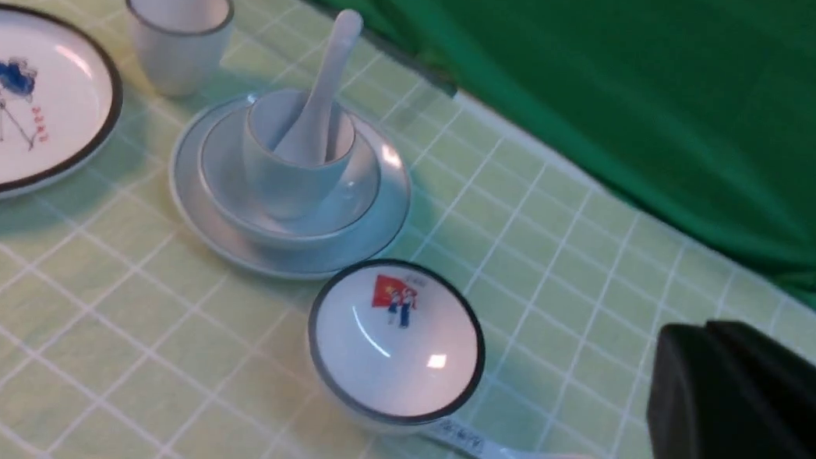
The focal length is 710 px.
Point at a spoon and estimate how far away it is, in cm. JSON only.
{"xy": [302, 148], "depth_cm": 48.7}
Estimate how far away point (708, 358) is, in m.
0.097
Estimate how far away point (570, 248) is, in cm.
60.3
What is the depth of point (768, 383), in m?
0.092
